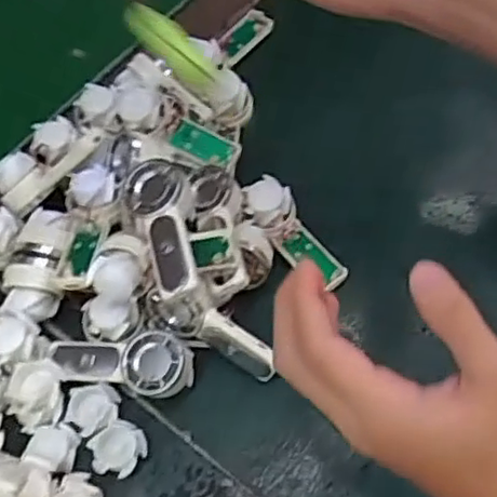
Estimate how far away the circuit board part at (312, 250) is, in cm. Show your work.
Opposite edges: (282, 230), (339, 287)
Real size ~ 5.5 cm
Apparent size = sqrt((339 - 282)**2 + (287 - 230)**2) = 81 px
Focal length ~ 690 px
Depth = focal length * real size / apparent size = 690 * 5.5 / 81 = 46.9 cm
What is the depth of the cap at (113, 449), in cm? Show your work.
Opposite edges: (86, 445), (147, 445)
Real size ~ 3.7 cm
Apparent size = 147 - 86 = 61 px
Depth = focal length * real size / apparent size = 690 * 3.7 / 61 = 41.9 cm
